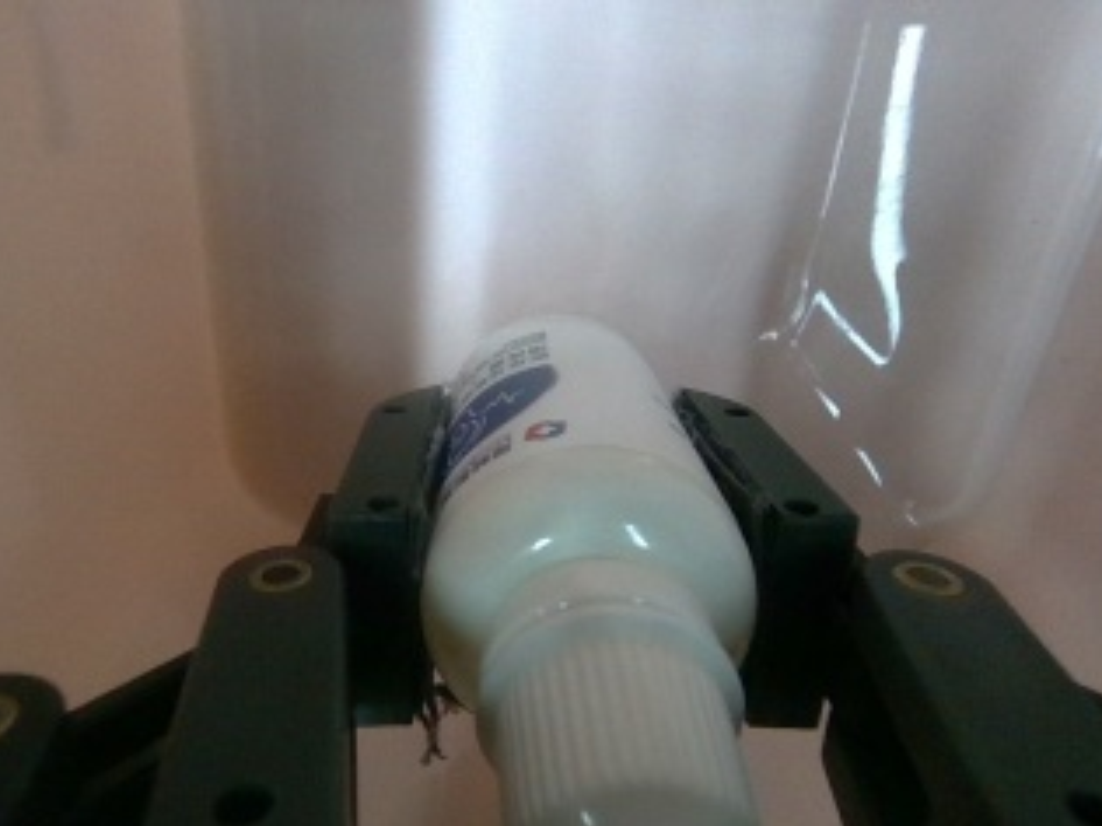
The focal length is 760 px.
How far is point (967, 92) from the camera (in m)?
0.113
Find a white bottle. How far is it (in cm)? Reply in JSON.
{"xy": [589, 589], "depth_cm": 6.4}
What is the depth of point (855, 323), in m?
0.130
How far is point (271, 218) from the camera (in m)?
0.126
